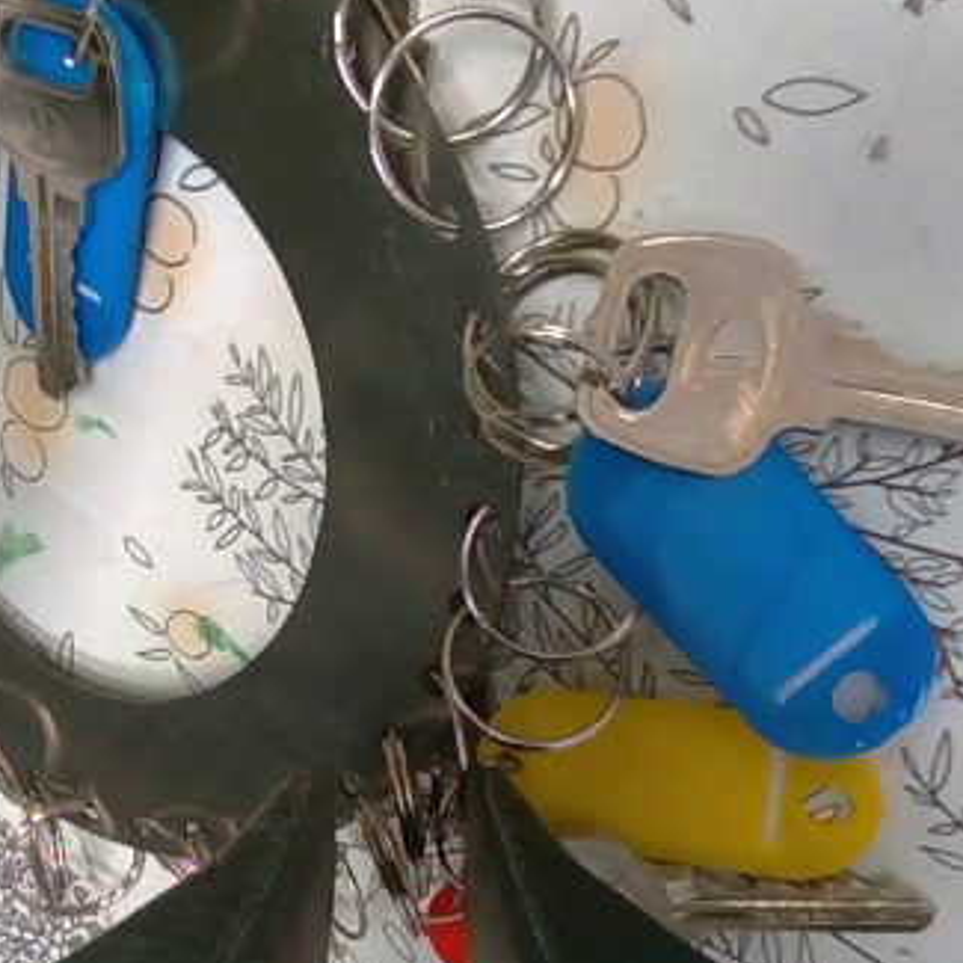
Query: If this photo were mirrored left-to-right, would the silver key at [60, 131] appear on the right or left of the blue tag at [745, 567]?
Result: right
Query: A person stands in front of the camera, facing it. Which of their hands, right or left, is farther from the silver key at [60, 131]?
Result: left
Query: Which side, left or right, should the arm veer to deliberately nudge the blue tag at [745, 567]?
Result: right
